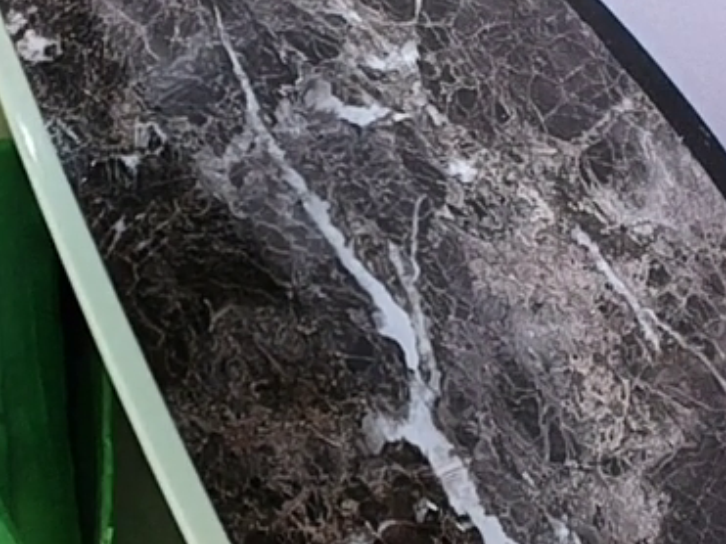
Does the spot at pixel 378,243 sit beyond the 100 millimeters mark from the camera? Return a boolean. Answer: true
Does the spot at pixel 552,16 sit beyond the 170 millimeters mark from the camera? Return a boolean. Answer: true
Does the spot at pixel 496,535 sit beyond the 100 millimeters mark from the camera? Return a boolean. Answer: true
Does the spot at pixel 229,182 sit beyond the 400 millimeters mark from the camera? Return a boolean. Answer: false
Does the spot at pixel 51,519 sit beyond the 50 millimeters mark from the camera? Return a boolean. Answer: true
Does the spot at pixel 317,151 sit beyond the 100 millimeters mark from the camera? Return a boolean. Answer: true
